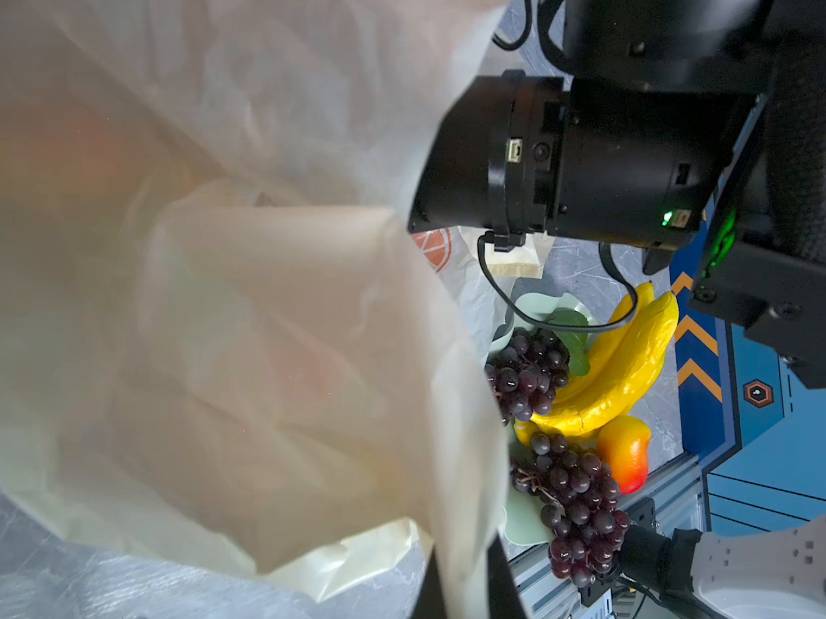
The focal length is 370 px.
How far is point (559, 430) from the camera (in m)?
0.372
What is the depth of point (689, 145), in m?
0.112
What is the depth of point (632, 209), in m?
0.124
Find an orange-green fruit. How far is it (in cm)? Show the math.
Pixel: (623, 439)
Edges: (598, 451), (647, 456)
Span in the image = sqrt((647 - 598)^2 + (456 - 451)^2) = 49 px
Physical span ≈ 4.7 cm
Depth = focal length * physical span / span in the image = 370 * 4.7 / 49 = 35.5 cm
